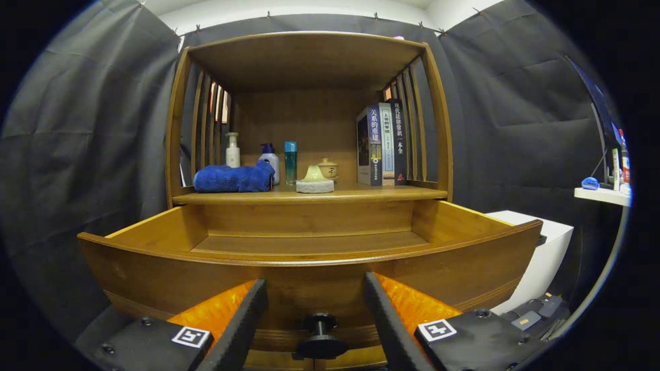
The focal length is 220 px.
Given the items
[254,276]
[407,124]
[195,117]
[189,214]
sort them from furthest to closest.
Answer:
[407,124] > [195,117] > [189,214] > [254,276]

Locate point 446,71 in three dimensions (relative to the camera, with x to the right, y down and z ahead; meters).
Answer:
(0.858, -0.943, 1.204)

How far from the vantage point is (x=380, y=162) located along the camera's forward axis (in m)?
0.603

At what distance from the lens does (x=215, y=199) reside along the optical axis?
1.244ft

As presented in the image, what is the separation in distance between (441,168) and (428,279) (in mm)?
352

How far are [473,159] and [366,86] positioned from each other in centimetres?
98.1

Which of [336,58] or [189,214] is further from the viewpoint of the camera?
[336,58]

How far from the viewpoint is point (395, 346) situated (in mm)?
66

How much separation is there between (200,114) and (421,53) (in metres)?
0.613

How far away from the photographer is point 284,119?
74.7 cm

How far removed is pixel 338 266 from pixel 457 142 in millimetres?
1408

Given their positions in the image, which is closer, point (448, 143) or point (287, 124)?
point (448, 143)

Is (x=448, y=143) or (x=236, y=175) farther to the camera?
(x=236, y=175)

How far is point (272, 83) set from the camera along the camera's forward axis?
655 mm

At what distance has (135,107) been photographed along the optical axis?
2.477 feet

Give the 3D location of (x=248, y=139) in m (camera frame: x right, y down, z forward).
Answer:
(-0.293, -0.194, 0.740)

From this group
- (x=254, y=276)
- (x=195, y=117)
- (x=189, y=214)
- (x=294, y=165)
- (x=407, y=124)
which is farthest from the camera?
(x=294, y=165)

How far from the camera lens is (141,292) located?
0.123m

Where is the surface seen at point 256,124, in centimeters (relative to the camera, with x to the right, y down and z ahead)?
(-26.3, -25.6, 73.8)

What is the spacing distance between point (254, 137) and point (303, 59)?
0.372 metres

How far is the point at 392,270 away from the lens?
14.5 centimetres

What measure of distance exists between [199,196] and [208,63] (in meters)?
0.413

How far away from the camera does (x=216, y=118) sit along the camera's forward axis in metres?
0.598
